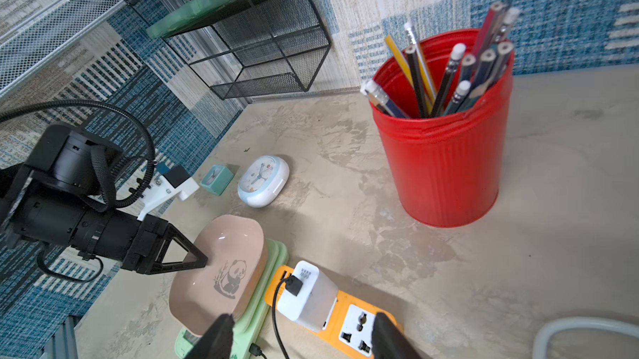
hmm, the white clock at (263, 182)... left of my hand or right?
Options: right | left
left
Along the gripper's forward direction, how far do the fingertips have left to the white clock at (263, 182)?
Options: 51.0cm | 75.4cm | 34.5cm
34.5cm
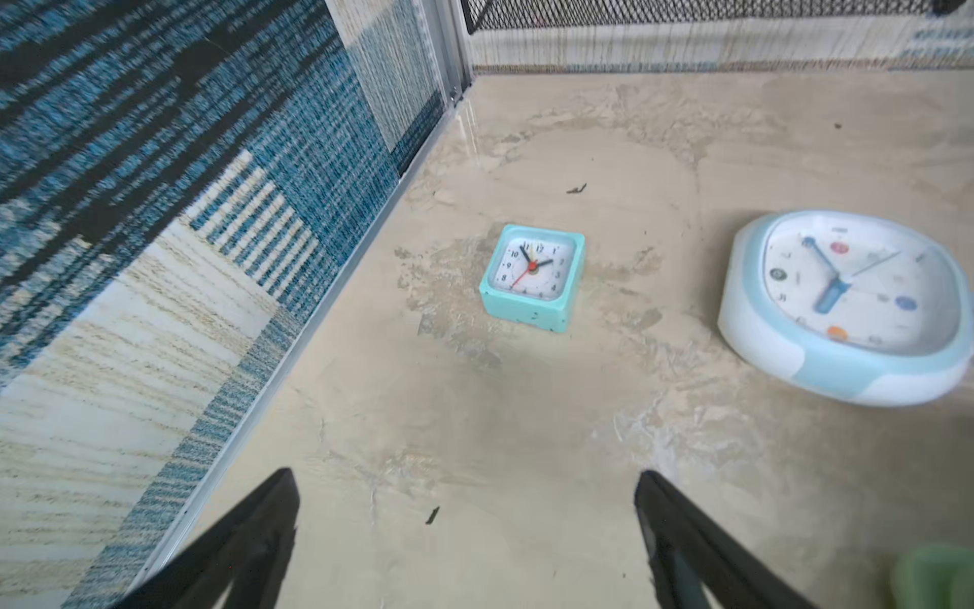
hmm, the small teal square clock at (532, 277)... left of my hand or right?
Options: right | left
right
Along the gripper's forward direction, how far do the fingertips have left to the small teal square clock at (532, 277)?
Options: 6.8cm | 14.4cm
14.4cm
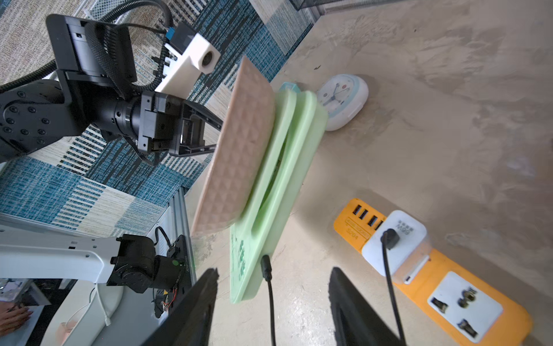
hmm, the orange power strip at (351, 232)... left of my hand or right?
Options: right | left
right
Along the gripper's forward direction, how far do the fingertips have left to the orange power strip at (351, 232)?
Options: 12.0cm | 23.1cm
12.0cm
